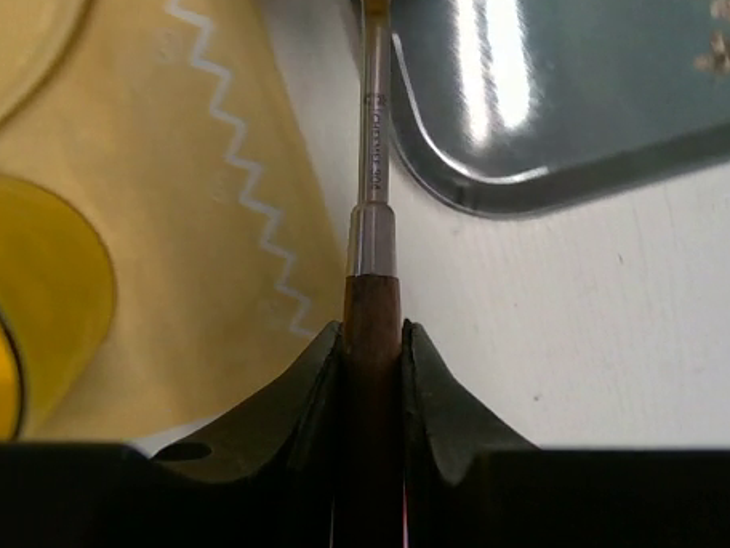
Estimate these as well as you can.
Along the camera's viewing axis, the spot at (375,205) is 120 millimeters out.
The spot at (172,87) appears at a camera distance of 224 millimeters.
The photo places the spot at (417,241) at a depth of 244 millimeters.
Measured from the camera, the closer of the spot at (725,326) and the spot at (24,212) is the spot at (24,212).
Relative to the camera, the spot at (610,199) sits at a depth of 240 millimeters.
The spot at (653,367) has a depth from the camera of 261 millimeters.
